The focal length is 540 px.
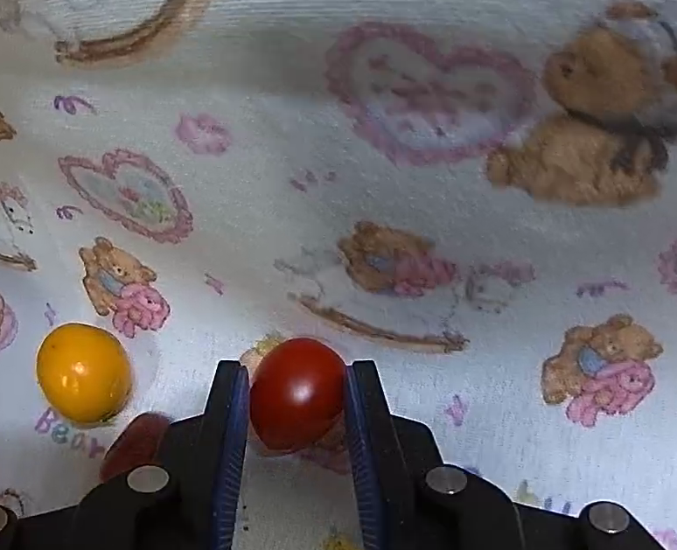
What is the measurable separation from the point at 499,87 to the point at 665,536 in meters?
0.12

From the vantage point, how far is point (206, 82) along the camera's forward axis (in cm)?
8.3

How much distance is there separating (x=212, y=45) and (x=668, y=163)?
0.07 metres

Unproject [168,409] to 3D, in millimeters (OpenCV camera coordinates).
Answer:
(-47, 39, 143)

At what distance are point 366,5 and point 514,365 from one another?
93 millimetres

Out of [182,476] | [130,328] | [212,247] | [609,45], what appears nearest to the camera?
[609,45]

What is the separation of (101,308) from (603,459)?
0.15 meters

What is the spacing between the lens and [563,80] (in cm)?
6.5

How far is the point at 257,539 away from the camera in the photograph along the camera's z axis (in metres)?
0.12

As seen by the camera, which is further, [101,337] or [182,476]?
[101,337]

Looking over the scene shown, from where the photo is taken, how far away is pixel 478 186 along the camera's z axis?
0.292 ft

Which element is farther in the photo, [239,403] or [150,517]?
[239,403]

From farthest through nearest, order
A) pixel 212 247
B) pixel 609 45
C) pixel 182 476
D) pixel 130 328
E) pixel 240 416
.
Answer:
pixel 130 328 → pixel 212 247 → pixel 240 416 → pixel 182 476 → pixel 609 45

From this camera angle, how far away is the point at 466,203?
9.3cm

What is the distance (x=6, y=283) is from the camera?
16.5cm

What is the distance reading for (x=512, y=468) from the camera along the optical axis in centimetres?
12.2

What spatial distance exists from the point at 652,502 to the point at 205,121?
136 mm

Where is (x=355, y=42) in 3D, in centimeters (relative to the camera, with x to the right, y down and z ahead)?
(0.3, -3.2, 6.9)

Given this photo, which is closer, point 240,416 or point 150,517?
point 150,517

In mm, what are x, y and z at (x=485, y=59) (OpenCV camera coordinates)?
(20, -28, 66)

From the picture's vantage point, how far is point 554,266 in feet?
0.33

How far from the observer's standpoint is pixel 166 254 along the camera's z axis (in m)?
0.13

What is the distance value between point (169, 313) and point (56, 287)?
0.145ft
